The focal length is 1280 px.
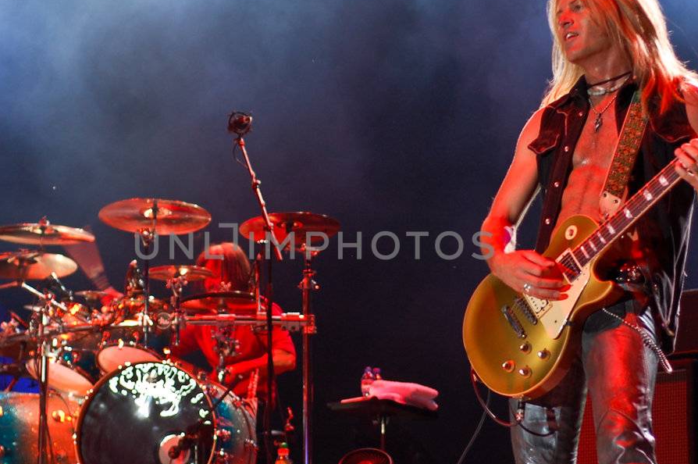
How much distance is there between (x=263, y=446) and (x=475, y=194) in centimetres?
207

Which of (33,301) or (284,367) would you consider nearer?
(284,367)

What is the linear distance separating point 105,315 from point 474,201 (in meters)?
2.33

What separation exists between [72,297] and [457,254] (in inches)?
90.8

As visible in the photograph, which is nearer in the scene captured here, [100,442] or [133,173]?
[100,442]

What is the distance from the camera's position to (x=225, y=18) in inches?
332

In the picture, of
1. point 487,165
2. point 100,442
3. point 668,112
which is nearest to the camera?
point 668,112

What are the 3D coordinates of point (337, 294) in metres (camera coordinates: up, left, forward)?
(-0.39, 0.07, 8.11)

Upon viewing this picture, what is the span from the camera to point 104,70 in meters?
8.53

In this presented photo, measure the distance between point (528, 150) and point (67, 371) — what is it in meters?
4.16

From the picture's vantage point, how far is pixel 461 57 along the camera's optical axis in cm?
788

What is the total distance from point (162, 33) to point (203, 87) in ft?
1.52

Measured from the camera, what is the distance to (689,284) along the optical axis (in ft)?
23.5

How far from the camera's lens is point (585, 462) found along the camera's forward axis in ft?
16.5

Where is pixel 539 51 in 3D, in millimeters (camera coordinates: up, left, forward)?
(1081, -1141, 7725)

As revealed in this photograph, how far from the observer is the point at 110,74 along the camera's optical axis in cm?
853

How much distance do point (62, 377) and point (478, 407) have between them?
8.13ft

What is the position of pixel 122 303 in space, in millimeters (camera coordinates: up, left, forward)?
(-390, 1233, 6937)

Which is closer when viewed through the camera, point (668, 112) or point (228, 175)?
point (668, 112)

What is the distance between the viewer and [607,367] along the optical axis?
3.23 m

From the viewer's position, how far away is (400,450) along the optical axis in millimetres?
7393

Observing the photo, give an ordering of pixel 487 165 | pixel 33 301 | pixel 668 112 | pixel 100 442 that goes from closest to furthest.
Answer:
pixel 668 112, pixel 100 442, pixel 487 165, pixel 33 301

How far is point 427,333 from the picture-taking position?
7.84 metres
